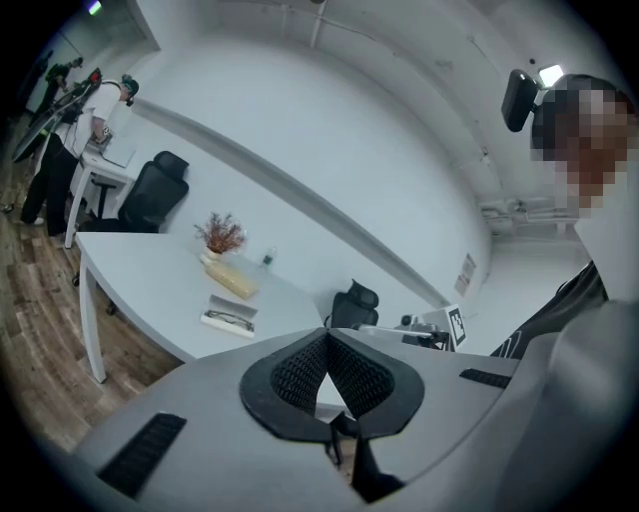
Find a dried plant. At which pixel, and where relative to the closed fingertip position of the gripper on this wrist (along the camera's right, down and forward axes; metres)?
(222, 235), offset (-0.468, -0.143, 0.507)

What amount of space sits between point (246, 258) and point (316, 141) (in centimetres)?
110.3

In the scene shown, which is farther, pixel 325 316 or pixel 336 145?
pixel 325 316

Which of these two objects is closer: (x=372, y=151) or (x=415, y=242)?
(x=372, y=151)

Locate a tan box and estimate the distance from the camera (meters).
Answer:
(232, 281), 0.585 meters

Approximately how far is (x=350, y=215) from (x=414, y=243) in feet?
2.40

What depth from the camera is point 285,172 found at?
1.03m

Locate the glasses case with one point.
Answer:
(234,308)

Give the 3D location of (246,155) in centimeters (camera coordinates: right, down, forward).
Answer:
(-63.6, -83.3, 105.0)

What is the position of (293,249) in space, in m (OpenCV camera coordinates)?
(-0.243, -0.047, 1.240)

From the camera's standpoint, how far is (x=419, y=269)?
1.40 meters

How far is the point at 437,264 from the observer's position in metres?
1.46

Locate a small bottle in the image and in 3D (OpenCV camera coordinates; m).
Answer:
(267, 260), at (-0.436, 0.043, 1.152)

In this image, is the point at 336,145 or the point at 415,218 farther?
the point at 415,218

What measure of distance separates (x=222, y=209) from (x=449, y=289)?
2620 millimetres

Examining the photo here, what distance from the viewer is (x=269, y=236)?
3.889 ft

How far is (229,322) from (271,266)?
833mm

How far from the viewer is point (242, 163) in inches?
42.07

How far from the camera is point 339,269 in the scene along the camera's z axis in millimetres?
1351

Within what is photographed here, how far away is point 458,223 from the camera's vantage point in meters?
1.51

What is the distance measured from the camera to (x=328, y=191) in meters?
1.11
